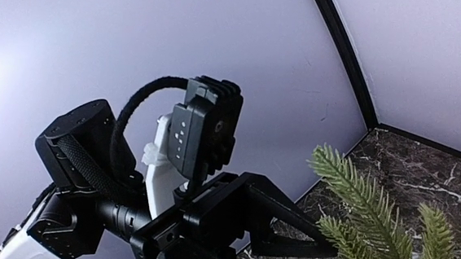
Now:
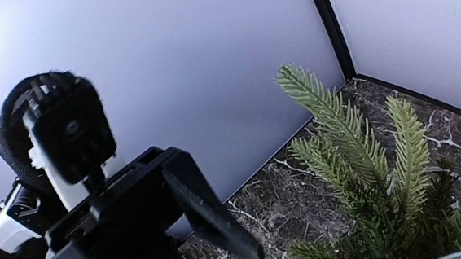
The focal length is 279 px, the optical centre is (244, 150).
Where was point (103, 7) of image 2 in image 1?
[126, 51]
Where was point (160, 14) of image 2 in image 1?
[183, 61]
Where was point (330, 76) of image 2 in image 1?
[352, 127]
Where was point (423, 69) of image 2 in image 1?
[445, 120]
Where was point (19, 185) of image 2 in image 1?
moved
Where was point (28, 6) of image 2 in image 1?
[52, 44]
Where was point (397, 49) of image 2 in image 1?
[419, 99]
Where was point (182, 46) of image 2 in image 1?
hidden
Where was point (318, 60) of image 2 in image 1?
[340, 110]
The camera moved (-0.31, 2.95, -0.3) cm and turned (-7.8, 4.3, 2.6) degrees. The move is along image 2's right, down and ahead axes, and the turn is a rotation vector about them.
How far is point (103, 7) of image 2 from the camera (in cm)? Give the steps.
Same point in image 1: (126, 51)
Lens distortion: too large to triangulate
Depth by eye ≈ 43.3 cm
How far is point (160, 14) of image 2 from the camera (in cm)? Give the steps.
Same point in image 1: (183, 61)
Lens distortion: too large to triangulate
Depth by eye ≈ 49.6 cm
